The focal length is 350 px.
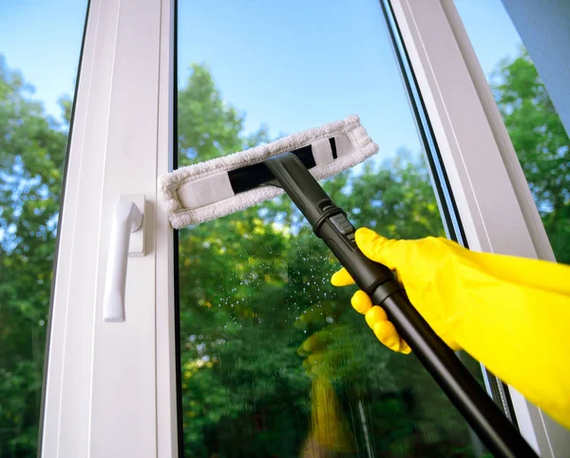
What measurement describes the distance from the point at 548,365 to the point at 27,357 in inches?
26.6

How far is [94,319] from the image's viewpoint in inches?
21.0

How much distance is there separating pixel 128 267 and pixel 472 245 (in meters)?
0.64

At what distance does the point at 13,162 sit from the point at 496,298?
760mm

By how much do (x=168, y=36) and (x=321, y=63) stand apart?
1.13 ft

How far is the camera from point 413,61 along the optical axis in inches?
33.2

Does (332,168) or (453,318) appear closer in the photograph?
(453,318)

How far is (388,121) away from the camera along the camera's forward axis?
2.67 ft

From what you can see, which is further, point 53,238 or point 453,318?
point 53,238

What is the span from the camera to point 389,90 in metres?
0.84

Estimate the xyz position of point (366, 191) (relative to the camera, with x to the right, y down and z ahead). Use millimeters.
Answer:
(176, -81, 764)

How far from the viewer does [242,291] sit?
2.10 feet

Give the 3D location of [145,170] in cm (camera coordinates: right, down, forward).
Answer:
(-24, -10, 62)

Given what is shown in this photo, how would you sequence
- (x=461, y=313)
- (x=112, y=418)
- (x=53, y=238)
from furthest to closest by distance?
1. (x=53, y=238)
2. (x=112, y=418)
3. (x=461, y=313)

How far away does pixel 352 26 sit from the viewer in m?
0.88

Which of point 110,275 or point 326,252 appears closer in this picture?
point 110,275

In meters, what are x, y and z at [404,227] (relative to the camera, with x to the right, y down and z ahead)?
(0.25, 0.00, 0.74)

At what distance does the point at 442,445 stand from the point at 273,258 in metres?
0.44

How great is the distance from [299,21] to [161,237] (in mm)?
633

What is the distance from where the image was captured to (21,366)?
53 centimetres

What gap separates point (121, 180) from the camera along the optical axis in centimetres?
60

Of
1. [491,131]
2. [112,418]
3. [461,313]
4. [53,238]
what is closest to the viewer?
[461,313]

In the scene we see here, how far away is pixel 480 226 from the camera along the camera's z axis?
696 mm
